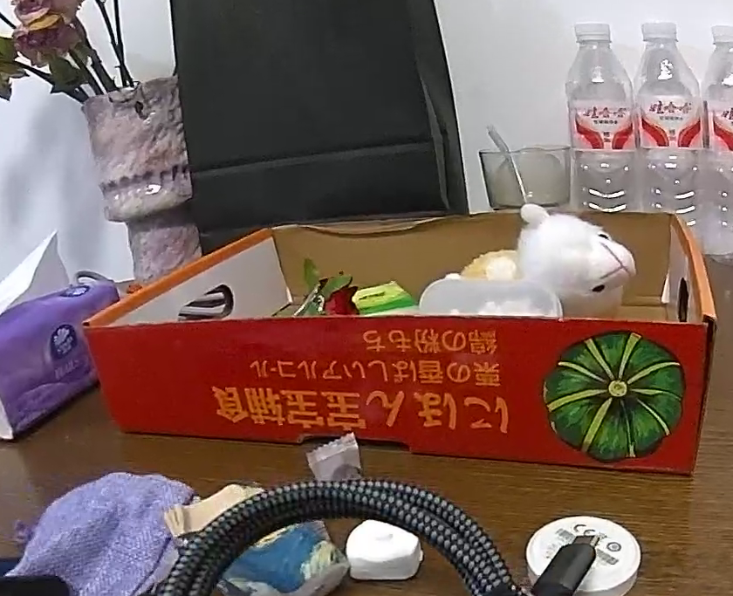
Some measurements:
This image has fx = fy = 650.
Operator: i need the depth for the spot at pixel (190, 572)
A rough figure will do. Reply in plain English.
Robot: Looks like 13cm.
Operator: Could you estimate how far the white round puck located at (610, 574) is from the camera? A rough figure will do. Reply in plain English.
Robot: Somewhere near 19cm.
Operator: What's the camera depth reading for the plush sheep located at (572, 259)? A rough figure will do. Reply in plain English.
Robot: Somewhere near 32cm.
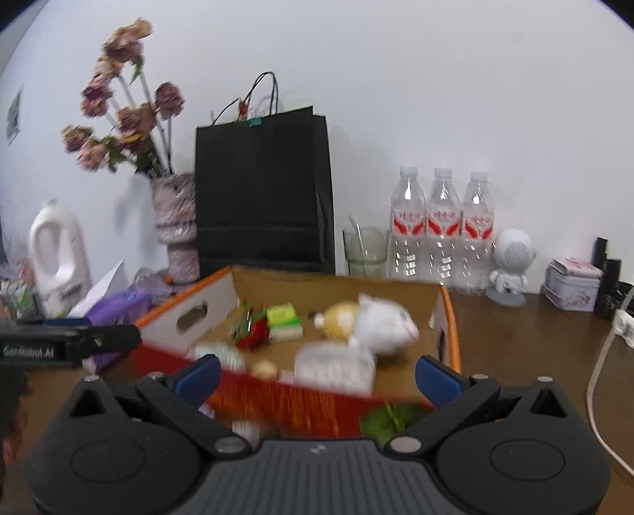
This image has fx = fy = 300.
Operator: i need the depth for the brown wooden table located at (519, 339)
A rough figure will do. Reply in plain English.
Robot: Looks like 35cm.
Operator: Could you estimate how far the spot at pixel (308, 422) is from the camera? A rough figure will do. Reply in plain English.
Robot: Somewhere near 22cm.
Operator: What's the camera depth reading for the green packet located at (283, 320)? A rough figure will do. Reply in plain English.
Robot: Somewhere near 40cm.
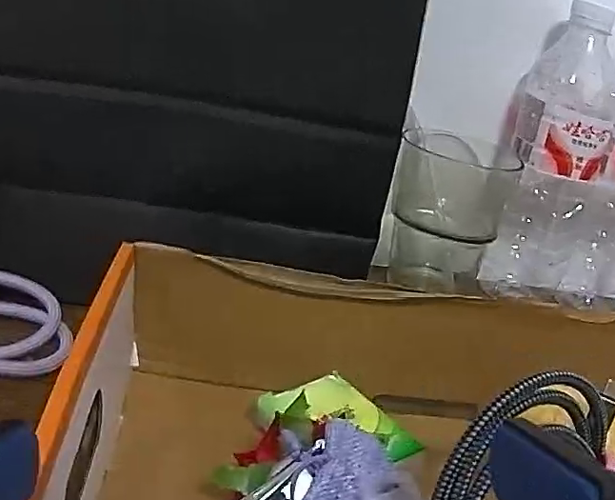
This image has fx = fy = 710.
Operator: i need the depth for the spot at pixel (474, 470)
A rough figure will do. Reply in plain English.
Robot: Looks like 23cm.
Operator: Could you estimate how far the spot at pixel (328, 165) is from the camera? A rough figure will do. Reply in plain English.
Robot: Somewhere near 39cm.
Operator: What's the camera depth reading for the spot at pixel (267, 209)? A rough figure will do. Reply in plain English.
Robot: Somewhere near 40cm.
